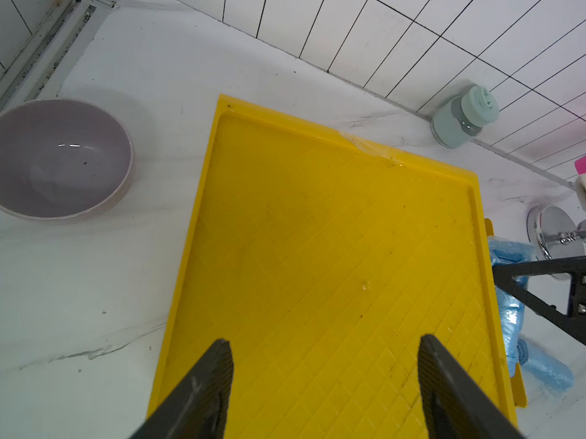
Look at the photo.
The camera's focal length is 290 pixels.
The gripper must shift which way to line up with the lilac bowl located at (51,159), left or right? left
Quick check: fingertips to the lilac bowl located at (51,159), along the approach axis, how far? 0.214m
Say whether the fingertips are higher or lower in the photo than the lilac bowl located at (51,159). lower
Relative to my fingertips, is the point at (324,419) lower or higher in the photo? lower
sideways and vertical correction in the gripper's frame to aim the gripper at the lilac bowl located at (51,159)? 0.278m left and 0.023m down
